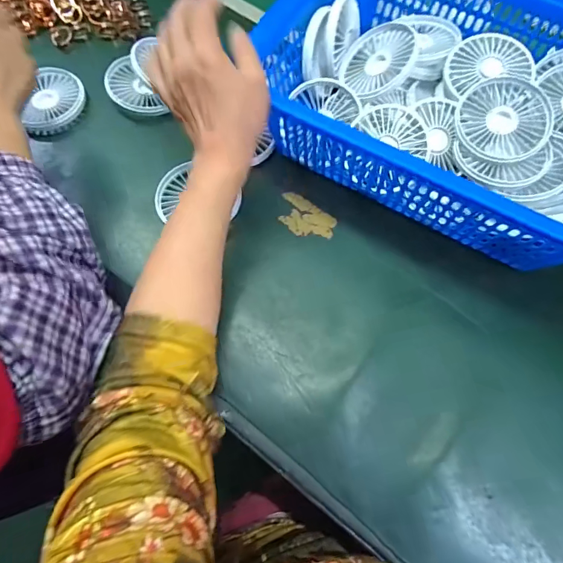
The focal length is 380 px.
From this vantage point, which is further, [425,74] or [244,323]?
[425,74]

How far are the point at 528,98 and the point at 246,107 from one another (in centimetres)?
28.6

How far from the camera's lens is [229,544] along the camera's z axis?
420mm

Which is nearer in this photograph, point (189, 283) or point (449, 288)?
point (189, 283)

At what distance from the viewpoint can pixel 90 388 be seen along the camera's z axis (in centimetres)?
27.1

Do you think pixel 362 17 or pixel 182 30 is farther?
pixel 362 17

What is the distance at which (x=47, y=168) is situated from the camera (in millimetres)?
446

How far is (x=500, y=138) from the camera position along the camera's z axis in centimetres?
36.4

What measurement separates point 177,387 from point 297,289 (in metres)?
0.152

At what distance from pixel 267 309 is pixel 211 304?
67mm

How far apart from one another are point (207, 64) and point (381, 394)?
1.028ft

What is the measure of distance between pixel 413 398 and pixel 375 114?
0.283m

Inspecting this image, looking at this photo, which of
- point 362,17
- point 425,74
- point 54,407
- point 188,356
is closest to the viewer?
point 54,407

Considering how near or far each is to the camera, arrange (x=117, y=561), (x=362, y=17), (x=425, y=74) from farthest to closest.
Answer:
(x=362, y=17) → (x=425, y=74) → (x=117, y=561)

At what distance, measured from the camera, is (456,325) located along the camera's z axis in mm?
376

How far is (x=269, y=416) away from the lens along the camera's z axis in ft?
1.113

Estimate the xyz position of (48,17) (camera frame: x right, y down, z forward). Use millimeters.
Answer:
(-305, -346, 498)

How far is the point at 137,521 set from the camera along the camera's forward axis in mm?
180

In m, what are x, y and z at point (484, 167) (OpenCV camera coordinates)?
(0.201, -0.113, 0.367)

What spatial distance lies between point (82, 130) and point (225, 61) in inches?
10.16

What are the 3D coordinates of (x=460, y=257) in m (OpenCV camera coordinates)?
(0.188, -0.025, 0.392)

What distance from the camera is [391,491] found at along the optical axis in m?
0.317

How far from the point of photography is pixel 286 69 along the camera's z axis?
0.388 metres
